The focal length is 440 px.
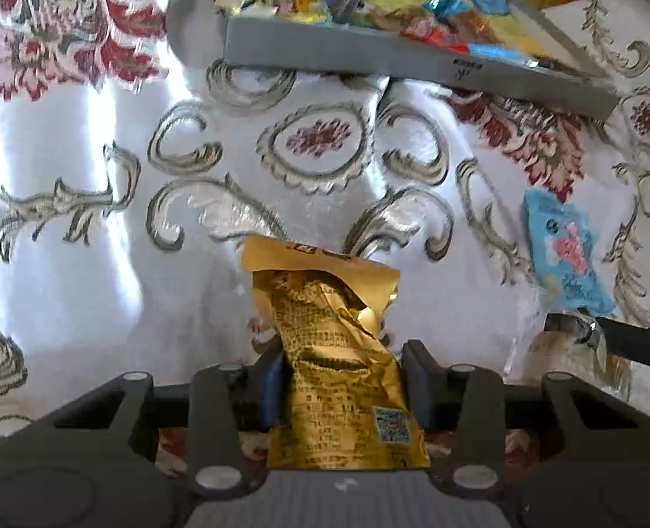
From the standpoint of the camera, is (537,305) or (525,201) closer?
(537,305)

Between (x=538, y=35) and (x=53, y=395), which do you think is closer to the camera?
(x=53, y=395)

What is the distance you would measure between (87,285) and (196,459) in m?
0.12

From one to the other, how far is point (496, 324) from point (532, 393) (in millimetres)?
135

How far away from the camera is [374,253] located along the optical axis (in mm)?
211

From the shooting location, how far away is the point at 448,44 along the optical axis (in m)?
0.26

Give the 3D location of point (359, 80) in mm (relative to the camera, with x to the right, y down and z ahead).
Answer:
(23, -124, 277)

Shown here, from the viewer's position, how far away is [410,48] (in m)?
0.26

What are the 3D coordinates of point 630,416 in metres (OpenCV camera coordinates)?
(0.059, 0.031, 0.066)

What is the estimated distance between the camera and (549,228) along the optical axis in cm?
26.0

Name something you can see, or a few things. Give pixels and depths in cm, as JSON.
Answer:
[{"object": "gold foil packet", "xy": [337, 358], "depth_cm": 13.6}, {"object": "cloth", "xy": [48, 187], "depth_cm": 16.5}]

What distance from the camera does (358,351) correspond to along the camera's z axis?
5.46 inches

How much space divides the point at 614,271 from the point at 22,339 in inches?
13.78

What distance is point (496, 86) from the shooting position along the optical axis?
296 mm

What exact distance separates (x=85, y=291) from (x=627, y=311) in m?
0.31

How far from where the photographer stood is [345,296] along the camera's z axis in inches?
6.12

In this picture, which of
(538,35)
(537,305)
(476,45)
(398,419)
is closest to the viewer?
(398,419)

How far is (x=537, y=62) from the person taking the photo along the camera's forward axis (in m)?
0.30
